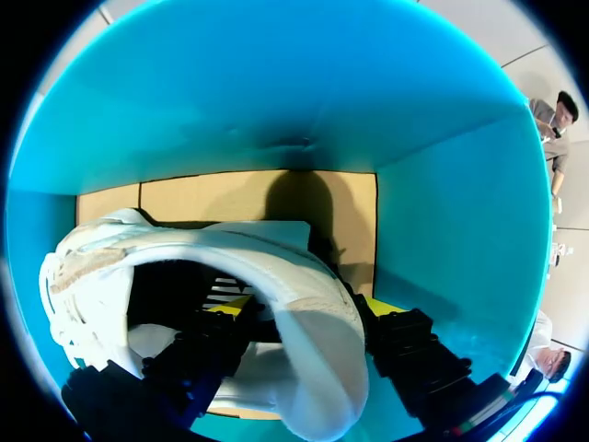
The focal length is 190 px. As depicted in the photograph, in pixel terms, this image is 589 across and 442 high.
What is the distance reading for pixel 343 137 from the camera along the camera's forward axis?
0.086 m

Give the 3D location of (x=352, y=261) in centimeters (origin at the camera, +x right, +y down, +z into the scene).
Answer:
(3.7, 2.9, 15.5)

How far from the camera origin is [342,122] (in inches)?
2.79

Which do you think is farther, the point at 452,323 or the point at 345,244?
the point at 345,244

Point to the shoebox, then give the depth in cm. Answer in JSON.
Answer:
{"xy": [277, 92], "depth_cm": 5.0}

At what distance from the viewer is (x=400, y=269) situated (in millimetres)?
122

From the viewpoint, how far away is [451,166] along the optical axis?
7.2 cm

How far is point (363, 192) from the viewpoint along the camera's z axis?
15.4 centimetres

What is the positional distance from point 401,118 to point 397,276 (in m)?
0.105

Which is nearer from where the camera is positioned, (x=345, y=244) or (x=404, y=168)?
(x=404, y=168)

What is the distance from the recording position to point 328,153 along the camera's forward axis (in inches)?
4.32

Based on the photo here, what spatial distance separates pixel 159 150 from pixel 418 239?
158mm

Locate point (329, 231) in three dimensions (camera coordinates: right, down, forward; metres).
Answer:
(0.017, 0.004, 0.151)

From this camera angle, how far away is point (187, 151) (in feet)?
0.282

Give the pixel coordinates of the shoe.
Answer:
(317, 364)

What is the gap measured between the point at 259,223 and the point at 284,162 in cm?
4.5

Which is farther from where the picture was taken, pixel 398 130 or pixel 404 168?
pixel 404 168

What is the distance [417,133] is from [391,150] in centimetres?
2.6

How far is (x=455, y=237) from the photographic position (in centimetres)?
7.4
